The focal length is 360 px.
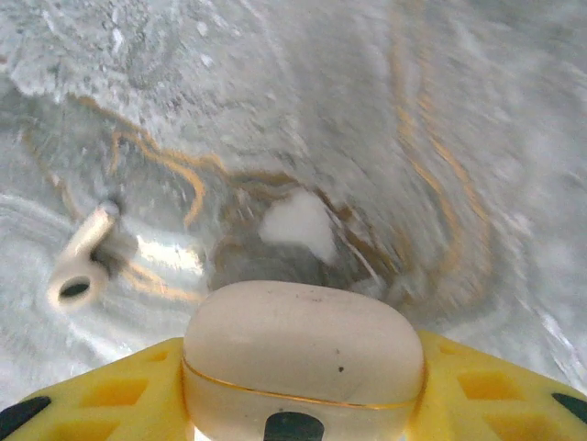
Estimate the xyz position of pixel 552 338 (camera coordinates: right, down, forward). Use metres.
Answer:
(0.075, 0.034, 0.104)

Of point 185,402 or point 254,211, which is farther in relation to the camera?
point 254,211

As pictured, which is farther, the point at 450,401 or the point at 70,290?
the point at 70,290

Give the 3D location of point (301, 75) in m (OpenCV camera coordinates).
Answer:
(0.002, -0.035, 0.085)

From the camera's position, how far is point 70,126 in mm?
94

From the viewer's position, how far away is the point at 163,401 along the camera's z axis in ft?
0.208

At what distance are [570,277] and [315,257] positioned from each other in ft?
0.229

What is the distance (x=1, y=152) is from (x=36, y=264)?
1.36 inches

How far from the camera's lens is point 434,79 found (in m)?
0.083

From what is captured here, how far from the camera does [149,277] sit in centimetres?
10.8

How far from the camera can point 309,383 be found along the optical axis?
6.7 cm

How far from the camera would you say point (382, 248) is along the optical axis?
0.099m

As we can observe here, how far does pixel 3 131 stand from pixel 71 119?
0.020 m

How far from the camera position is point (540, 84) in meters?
0.082

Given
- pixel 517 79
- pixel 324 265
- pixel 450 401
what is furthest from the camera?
pixel 324 265

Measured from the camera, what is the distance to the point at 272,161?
0.305 feet

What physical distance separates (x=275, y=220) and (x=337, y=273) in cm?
2.4

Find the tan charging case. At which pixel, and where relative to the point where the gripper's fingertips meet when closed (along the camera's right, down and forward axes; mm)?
[302,344], offset (0, -12, -25)
